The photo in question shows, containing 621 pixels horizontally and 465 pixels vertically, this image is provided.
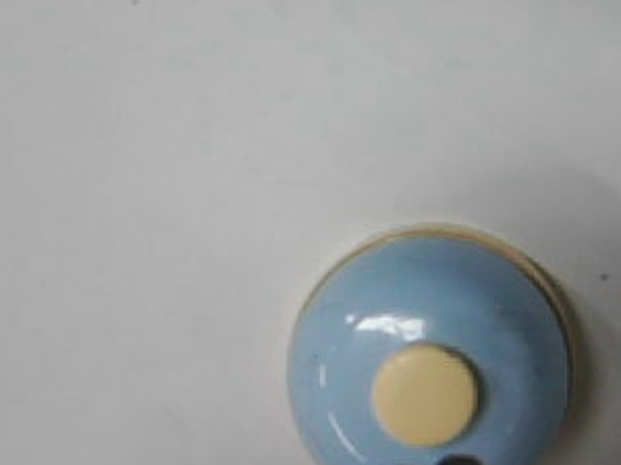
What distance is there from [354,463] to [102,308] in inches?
2.88

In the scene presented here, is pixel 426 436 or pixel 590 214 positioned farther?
pixel 590 214

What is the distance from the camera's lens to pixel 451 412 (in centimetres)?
18.5

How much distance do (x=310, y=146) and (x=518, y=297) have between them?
0.202 ft

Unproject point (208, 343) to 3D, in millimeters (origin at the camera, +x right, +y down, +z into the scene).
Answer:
(-23, 25, 236)

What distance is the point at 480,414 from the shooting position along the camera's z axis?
0.19 m

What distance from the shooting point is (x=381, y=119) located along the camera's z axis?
229 millimetres

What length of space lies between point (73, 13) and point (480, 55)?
9.1 cm

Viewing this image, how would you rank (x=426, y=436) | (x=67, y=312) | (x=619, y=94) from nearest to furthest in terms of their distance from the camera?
(x=426, y=436) → (x=619, y=94) → (x=67, y=312)

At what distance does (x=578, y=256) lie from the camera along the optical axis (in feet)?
0.73

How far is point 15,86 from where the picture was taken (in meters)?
0.24

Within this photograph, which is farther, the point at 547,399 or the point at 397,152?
the point at 397,152

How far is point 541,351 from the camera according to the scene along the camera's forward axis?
197 millimetres

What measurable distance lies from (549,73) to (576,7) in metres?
0.01

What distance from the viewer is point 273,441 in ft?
0.77

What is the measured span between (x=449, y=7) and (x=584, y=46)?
0.102 feet

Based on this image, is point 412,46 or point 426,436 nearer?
point 426,436

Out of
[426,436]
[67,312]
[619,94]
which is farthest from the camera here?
[67,312]

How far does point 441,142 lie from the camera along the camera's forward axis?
0.23 m

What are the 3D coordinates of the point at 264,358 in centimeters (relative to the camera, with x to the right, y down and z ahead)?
(-1.0, 2.9, 23.4)

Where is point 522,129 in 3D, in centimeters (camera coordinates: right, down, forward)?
(4.7, -2.3, 22.4)

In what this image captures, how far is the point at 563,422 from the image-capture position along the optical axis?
224 mm

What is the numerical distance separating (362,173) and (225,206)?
3.2cm
